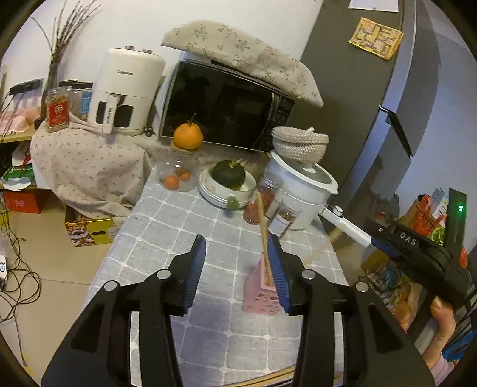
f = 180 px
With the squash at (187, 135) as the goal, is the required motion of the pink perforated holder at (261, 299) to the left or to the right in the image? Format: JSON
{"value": "left"}
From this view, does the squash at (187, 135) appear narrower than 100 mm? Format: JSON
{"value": true}
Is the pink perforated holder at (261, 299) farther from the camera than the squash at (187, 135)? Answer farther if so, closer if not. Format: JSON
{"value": "closer"}
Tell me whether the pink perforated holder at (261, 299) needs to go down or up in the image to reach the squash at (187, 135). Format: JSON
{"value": "up"}
